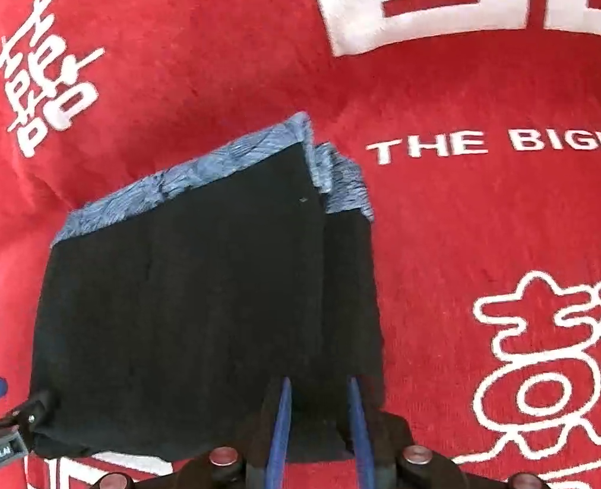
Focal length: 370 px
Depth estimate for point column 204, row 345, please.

18.6 cm.

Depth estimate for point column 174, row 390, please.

18.0 cm.

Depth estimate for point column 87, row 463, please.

23.0 cm.

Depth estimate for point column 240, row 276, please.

19.8 cm.

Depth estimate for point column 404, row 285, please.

21.7 cm.

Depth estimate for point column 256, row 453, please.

7.6 cm.

